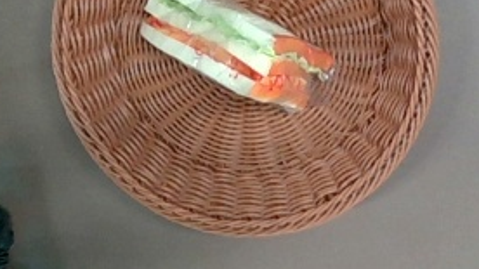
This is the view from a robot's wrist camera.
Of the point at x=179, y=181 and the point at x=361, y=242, the point at x=361, y=242 is lower.
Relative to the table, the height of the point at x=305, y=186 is 3.0 cm.
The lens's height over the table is 56.4 cm.
